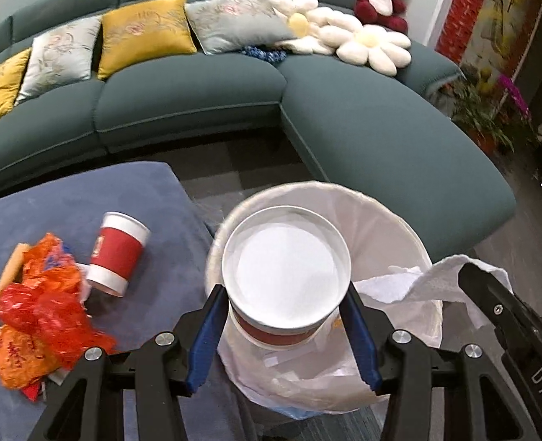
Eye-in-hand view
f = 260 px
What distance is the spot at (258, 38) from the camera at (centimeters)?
roughly 90.3 cm
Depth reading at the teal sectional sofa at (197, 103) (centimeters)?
roughly 78.0 cm
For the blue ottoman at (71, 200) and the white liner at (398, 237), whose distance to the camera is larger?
the blue ottoman
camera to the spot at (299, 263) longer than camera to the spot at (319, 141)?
no
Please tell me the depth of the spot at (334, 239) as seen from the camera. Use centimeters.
roughly 10.1 cm
